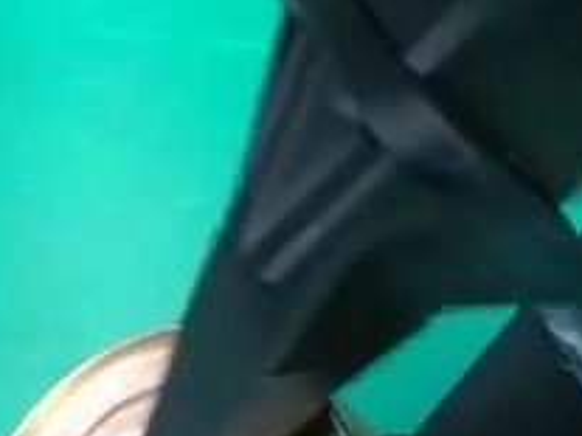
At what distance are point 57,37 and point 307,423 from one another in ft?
0.608

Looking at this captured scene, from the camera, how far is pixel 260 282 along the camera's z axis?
115 millimetres

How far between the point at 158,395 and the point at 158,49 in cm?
15.9

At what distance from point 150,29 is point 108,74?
21mm

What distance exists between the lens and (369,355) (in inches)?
4.46

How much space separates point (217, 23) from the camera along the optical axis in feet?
0.907

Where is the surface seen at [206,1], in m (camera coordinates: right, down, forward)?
(-0.026, -0.064, 0.282)

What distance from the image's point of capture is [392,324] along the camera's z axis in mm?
111

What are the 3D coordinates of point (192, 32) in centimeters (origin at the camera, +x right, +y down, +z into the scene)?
(-2.9, -5.3, 27.4)

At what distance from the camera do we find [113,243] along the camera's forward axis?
227 millimetres

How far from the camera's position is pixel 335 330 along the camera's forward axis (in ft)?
0.359

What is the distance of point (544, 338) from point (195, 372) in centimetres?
6.5

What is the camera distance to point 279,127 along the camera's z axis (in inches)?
4.65

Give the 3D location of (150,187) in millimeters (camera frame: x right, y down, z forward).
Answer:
(-37, -8, 238)

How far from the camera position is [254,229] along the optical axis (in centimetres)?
11.7

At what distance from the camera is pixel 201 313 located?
4.84 inches
